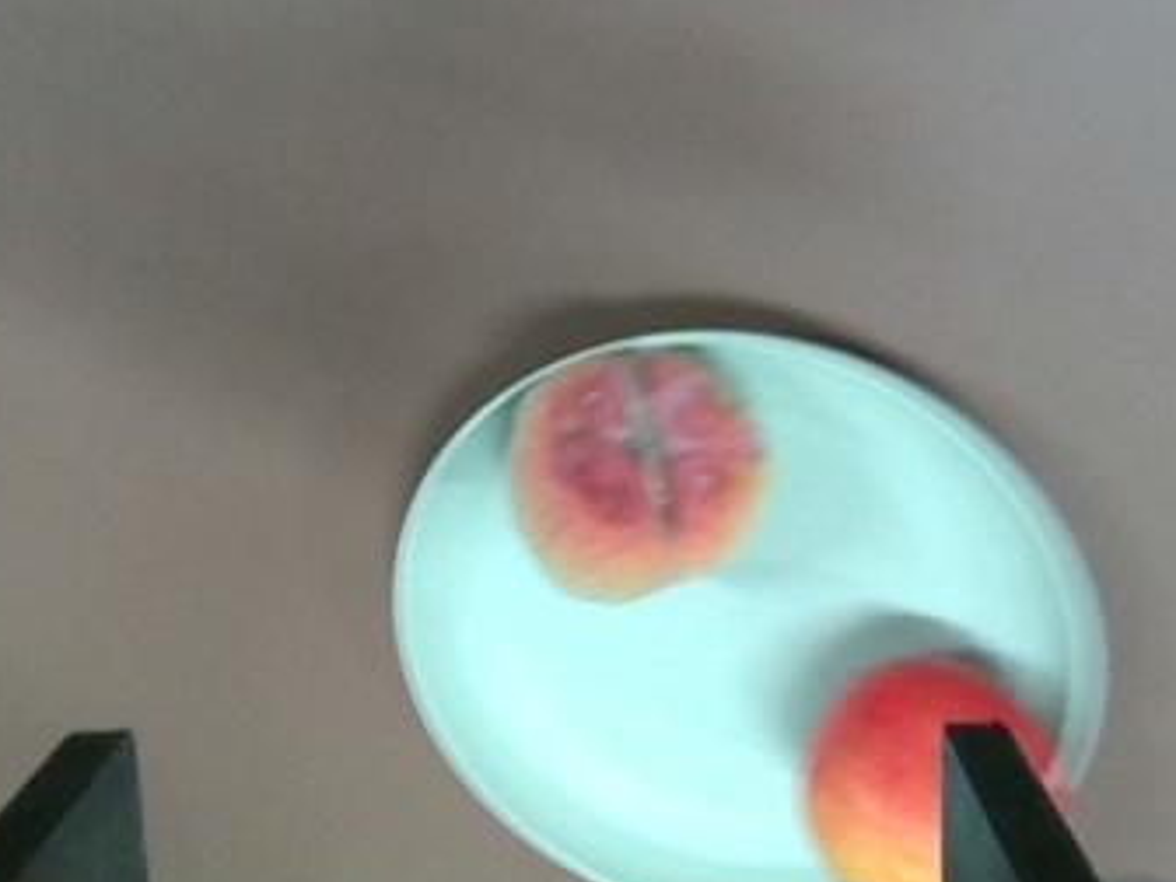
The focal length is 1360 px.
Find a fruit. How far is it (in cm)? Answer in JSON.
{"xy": [642, 477], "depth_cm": 38.3}
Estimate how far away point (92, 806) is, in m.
0.136
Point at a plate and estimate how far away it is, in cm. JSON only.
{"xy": [635, 733], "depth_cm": 47.7}
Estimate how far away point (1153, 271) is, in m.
0.392
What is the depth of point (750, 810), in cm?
47.6
